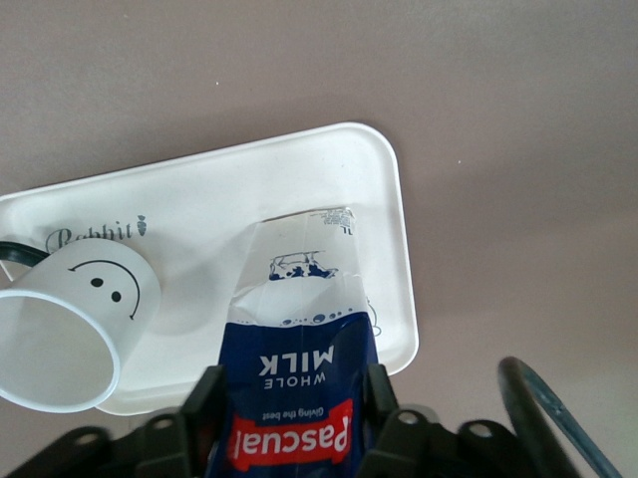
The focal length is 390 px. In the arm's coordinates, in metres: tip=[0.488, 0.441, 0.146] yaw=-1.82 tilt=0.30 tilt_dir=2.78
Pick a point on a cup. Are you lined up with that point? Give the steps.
Cup: at (45, 314)
Where the gripper would land: (295, 380)
Error right in the picture ≈ -0.175 m
Error up in the picture ≈ -0.025 m (measured in the arm's xy plane; from this camera angle, the point appears above the landing spot)
Picture right, in the arm's axes = (cos(yaw), sin(yaw)) = (cos(-1.82), sin(-1.82)) = (-0.247, -0.969)
Picture up, in the arm's axes = (-sin(yaw), cos(yaw)) = (0.969, -0.247)
Move = error right × picture right + error up × picture up = -0.175 × (-0.247, -0.969) + (-0.025) × (0.969, -0.247) = (0.019, 0.176) m
Goal = tip + move = (0.488, 0.441) + (0.019, 0.176) = (0.507, 0.617) m
Distance to move = √(0.019² + 0.176²) = 0.177 m
Lined up (within 0.02 m)? 0.177 ≥ 0.02, so no
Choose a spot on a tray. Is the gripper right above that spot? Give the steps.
Tray: at (184, 211)
Where the gripper would land: (295, 380)
Error right in the picture ≈ -0.092 m
Error up in the picture ≈ 0.027 m
Picture right, in the arm's axes = (cos(yaw), sin(yaw)) = (cos(-1.82), sin(-1.82)) = (-0.247, -0.969)
Picture up, in the arm's axes = (-sin(yaw), cos(yaw)) = (0.969, -0.247)
Move = error right × picture right + error up × picture up = -0.092 × (-0.247, -0.969) + 0.027 × (0.969, -0.247) = (0.049, 0.082) m
Goal = tip + move = (0.488, 0.441) + (0.049, 0.082) = (0.537, 0.523) m
Distance to move = √(0.049² + 0.082²) = 0.096 m
Lined up (within 0.02 m)? 0.096 ≥ 0.02, so no
